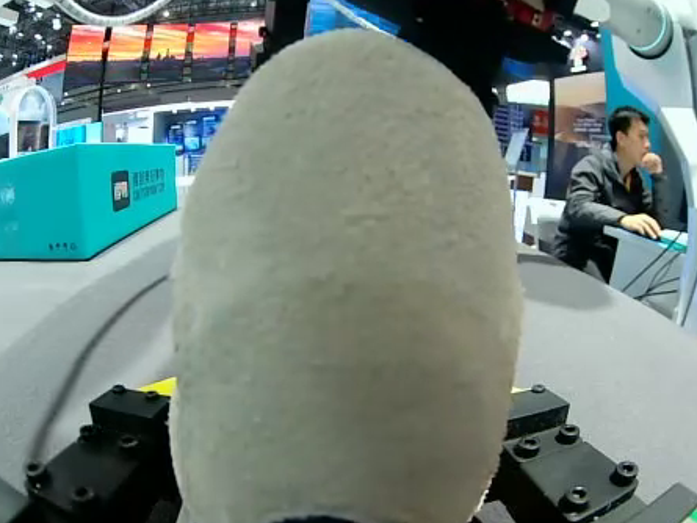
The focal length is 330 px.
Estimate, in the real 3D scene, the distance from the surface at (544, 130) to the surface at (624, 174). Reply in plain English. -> Around 370 cm, point to point.
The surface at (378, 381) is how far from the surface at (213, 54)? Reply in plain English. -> Close to 571 cm.
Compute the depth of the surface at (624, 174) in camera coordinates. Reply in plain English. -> 104 cm.
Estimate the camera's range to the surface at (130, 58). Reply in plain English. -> Estimated at 378 cm.
